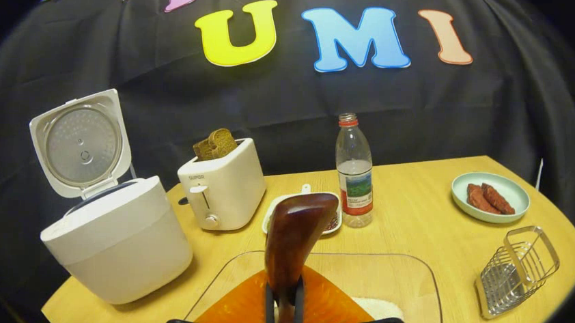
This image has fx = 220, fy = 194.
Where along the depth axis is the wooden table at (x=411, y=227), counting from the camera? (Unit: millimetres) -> 342
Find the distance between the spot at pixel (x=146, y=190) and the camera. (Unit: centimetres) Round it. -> 25
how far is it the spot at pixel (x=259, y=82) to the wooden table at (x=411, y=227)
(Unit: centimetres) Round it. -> 66
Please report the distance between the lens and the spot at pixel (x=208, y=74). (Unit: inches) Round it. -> 28
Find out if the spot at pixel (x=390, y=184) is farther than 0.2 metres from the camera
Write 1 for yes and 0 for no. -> 1
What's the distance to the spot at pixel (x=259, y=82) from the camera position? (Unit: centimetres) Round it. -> 71
